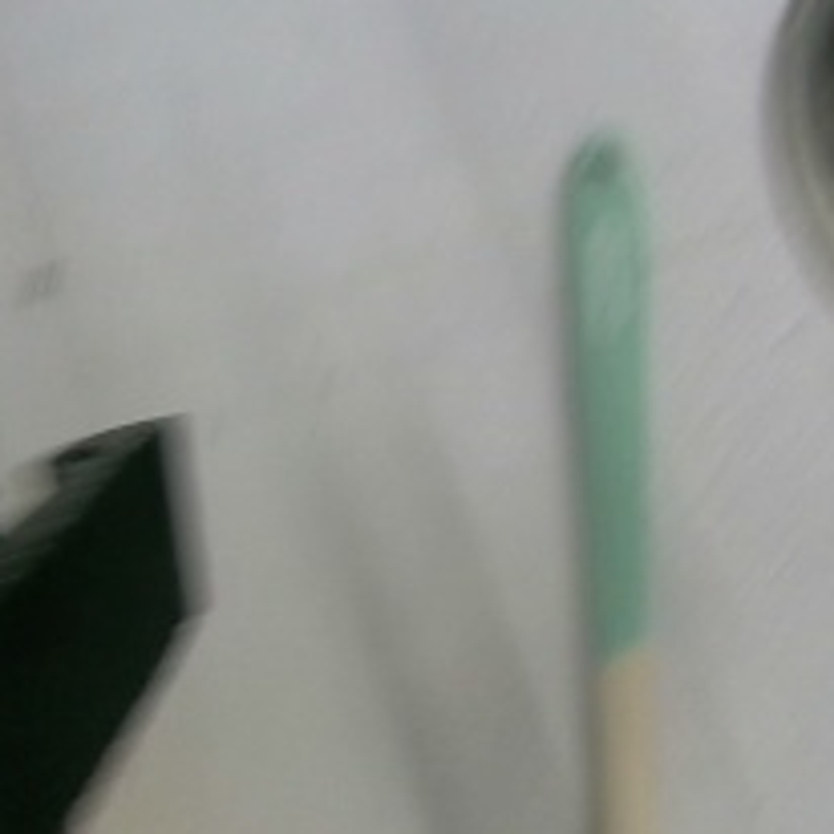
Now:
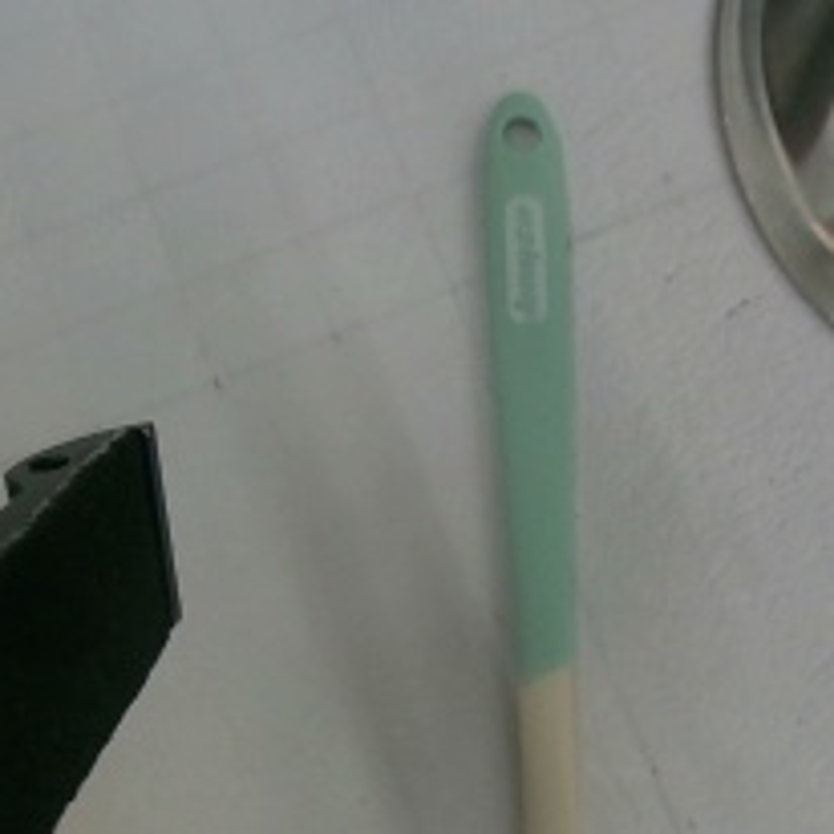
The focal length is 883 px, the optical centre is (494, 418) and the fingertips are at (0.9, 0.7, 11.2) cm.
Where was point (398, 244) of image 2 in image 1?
[493, 265]
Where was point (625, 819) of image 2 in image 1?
[699, 795]
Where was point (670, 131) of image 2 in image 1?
[736, 170]
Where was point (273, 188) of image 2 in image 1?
[382, 214]
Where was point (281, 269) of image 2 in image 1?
[388, 288]
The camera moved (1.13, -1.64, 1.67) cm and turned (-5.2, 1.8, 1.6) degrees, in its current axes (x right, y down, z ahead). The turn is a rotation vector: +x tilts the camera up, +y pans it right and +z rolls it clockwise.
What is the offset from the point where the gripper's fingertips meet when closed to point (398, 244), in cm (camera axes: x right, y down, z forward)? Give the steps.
Match in image 1: (493, 265)
Lens distortion: small
Without the rotation = (493, 265) rotated by (5.2, -1.8, -1.6) degrees = (459, 181)
Disparity in y = 181 - 244 = -63 px
Pixels from centre = 181 - 418 = -237 px
Depth = (focal length × move down - pixels from centre × move ahead) / disparity = (883 × (-1.64) - (-237) × 1.67) / (-63) = (-1448.12 - (-395.79)) / (-63) = -1052.33 / (-63) = 16.7 cm
Right of the camera = (x - centre x) × depth / focal length = (398 - 494) × 16.7 / 883 = -1.8 cm
Down from the camera = (y - centre y) × depth / focal length = (244 - 418) × 16.7 / 883 = -3.3 cm
From the fingertips = (right, down, depth) - fingertips = (-1.8, -3.3, 16.7) - (0.9, 0.7, 11.2) = (-2.7, -4.0, 5.5) cm
Between the fingers? no
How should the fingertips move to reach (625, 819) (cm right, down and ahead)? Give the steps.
Match in image 1: (699, 795)
Lens distortion: small
Without the rotation = (699, 795) rotated by (5.2, -1.8, -1.6) degrees = (673, 696)
Disparity in y = 696 - 819 = -123 px
Pixels from centre = 696 - 418 = 278 px
Depth = (focal length × move down - pixels from centre × move ahead) / disparity = (883 × (-1.64) - 278 × 1.67) / (-123) = (-1448.12 - 464.26) / (-123) = -1912.38 / (-123) = 15.5 cm
Right of the camera = (x - centre x) × depth / focal length = (625 - 494) × 15.5 / 883 = 2.3 cm
Down from the camera = (y - centre y) × depth / focal length = (819 - 418) × 15.5 / 883 = 7.0 cm
From the fingertips = (right, down, depth) - fingertips = (2.3, 7.0, 15.5) - (0.9, 0.7, 11.2) = (1.4, 6.3, 4.3) cm
Between the fingers? no
